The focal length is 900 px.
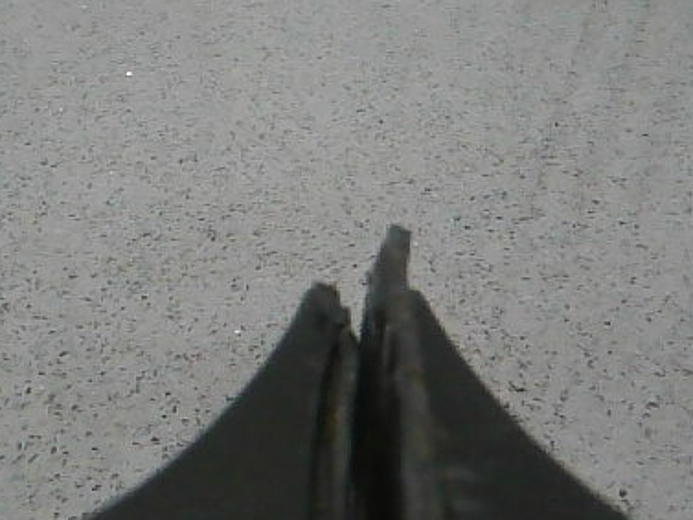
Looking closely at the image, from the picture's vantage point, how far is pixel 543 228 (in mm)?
408

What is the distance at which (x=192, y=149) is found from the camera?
1.501 feet

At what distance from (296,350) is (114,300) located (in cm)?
28.1

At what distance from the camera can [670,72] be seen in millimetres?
526

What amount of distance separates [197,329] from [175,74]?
21.3 cm

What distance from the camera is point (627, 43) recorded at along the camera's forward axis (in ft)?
1.825

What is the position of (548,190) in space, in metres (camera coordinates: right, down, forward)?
(0.098, -0.034, 0.432)

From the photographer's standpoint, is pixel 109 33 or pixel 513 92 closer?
pixel 513 92

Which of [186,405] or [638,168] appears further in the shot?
[638,168]

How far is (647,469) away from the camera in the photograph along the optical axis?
1.016 ft

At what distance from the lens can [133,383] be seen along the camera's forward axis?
0.338 meters

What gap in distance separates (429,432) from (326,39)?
1.631 feet

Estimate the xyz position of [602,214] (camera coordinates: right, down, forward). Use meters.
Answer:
(0.119, -0.021, 0.417)

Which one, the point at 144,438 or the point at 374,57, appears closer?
the point at 144,438

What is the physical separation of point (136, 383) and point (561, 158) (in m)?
0.237

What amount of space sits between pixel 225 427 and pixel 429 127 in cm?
40.4

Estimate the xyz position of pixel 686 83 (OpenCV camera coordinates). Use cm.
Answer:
(19.9, -10.3, 51.6)

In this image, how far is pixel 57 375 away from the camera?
13.41 inches

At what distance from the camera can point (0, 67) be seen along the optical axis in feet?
1.717

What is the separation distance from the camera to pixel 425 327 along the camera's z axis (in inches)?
4.22

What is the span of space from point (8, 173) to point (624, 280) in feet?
0.955

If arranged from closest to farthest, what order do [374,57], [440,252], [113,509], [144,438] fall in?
1. [113,509]
2. [144,438]
3. [440,252]
4. [374,57]

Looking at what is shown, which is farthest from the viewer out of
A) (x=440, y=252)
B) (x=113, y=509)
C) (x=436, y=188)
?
(x=436, y=188)
